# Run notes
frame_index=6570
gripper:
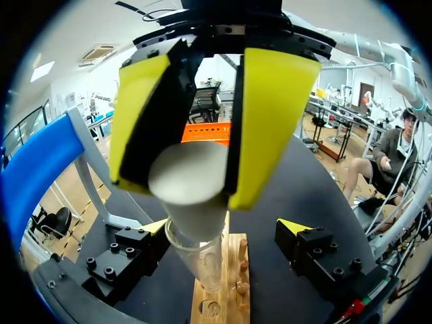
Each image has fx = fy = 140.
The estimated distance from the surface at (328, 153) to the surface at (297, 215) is 229 centimeters.
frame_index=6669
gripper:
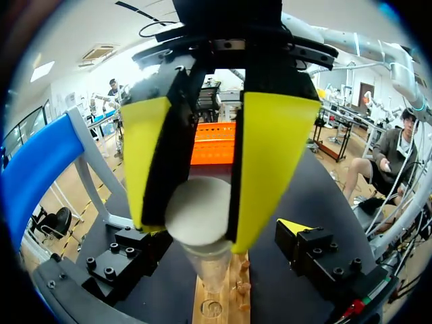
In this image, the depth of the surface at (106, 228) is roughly 24 centimeters.
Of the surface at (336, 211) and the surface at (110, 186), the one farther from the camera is the surface at (336, 211).
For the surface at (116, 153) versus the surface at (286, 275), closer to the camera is the surface at (286, 275).
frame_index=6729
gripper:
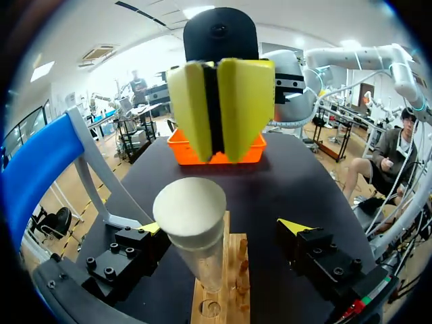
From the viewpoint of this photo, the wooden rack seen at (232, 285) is 16 centimeters away.
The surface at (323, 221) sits 25 centimeters from the camera.
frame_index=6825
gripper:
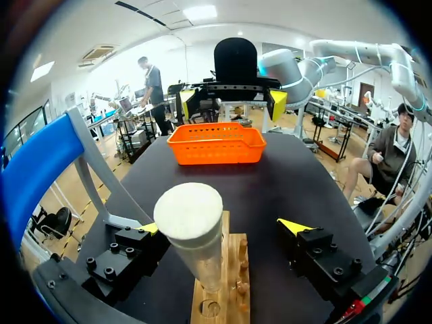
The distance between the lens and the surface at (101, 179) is 16 centimeters.
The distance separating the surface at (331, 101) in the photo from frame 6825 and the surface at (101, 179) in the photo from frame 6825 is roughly 460 centimeters.
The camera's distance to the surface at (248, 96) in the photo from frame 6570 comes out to 6 centimeters.
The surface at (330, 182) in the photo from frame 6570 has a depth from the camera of 35 centimeters.
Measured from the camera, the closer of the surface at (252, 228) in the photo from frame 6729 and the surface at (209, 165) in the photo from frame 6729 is the surface at (252, 228) in the photo from frame 6729.
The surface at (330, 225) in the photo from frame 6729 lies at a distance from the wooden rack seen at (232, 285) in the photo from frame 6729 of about 25 centimeters.
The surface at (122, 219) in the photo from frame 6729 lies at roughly 26 centimeters from the camera.
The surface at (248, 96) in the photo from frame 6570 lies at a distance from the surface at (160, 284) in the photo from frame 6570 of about 28 centimeters.
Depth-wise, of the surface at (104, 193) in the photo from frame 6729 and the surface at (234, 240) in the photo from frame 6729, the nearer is the surface at (234, 240) in the photo from frame 6729.
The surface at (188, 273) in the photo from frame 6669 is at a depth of 19 centimeters.
